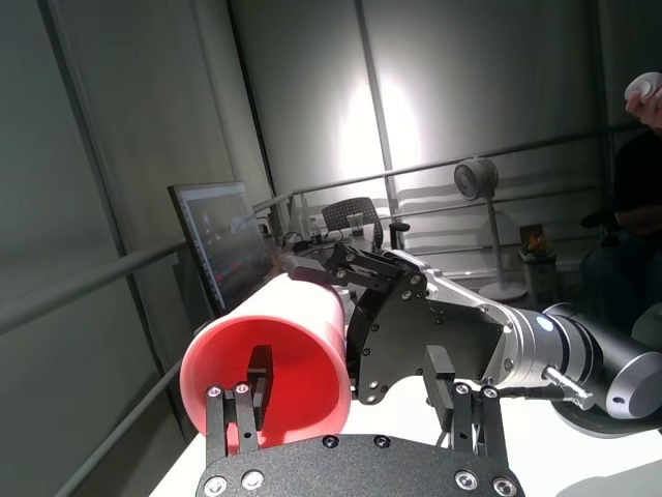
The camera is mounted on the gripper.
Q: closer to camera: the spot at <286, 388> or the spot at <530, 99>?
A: spot at <286, 388>
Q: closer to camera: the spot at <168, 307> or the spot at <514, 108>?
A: spot at <168, 307>
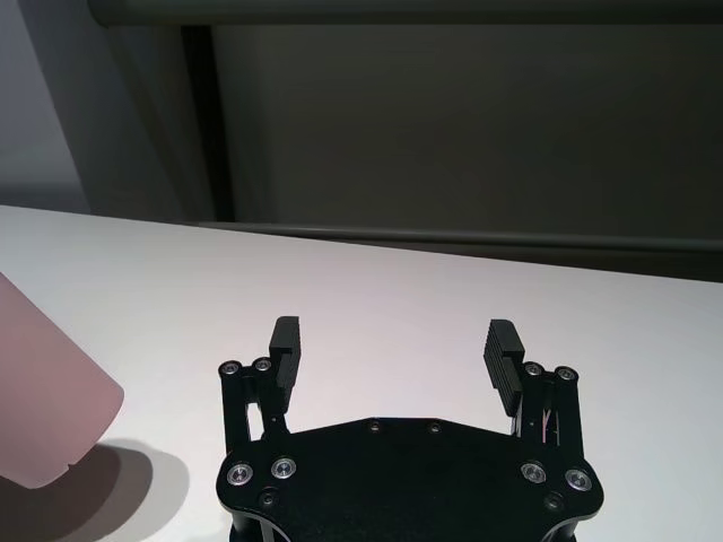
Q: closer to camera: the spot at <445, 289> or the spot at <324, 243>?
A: spot at <445, 289>
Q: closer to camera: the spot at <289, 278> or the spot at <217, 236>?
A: spot at <289, 278>
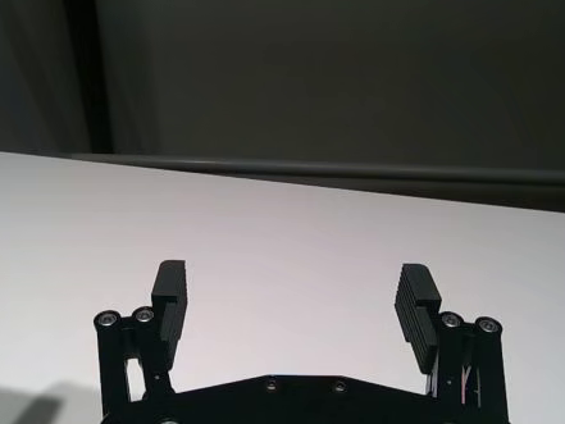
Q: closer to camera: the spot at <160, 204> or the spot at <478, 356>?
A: spot at <478, 356>
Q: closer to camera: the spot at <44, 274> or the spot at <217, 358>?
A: spot at <217, 358>
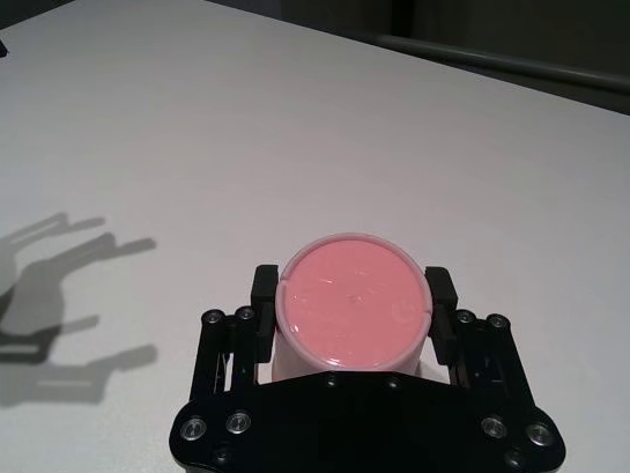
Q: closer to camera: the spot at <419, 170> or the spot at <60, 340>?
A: spot at <60, 340>
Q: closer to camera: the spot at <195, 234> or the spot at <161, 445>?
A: spot at <161, 445>
